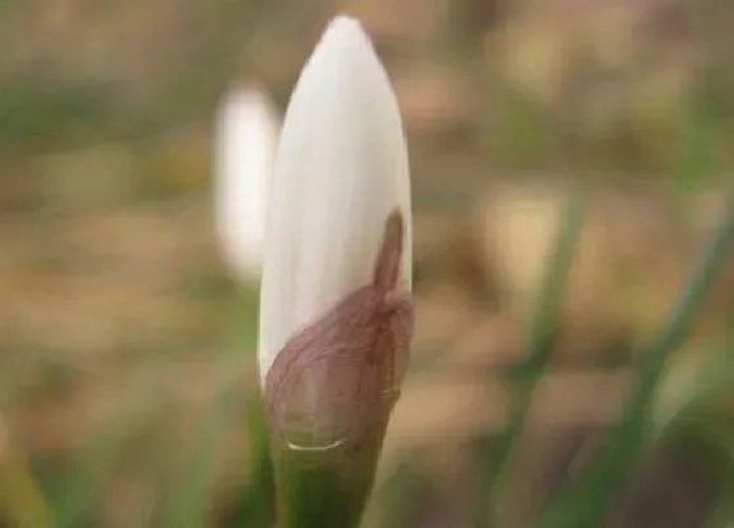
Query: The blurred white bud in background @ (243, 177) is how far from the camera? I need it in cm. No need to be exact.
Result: 18 cm
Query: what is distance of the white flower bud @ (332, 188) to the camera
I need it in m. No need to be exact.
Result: 0.13 m
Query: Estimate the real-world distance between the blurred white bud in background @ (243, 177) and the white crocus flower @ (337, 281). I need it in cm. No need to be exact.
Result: 5 cm
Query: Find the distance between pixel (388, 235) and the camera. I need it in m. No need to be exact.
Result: 0.13 m
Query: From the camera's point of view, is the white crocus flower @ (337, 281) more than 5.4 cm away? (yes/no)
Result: yes
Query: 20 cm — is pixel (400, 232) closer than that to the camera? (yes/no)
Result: yes
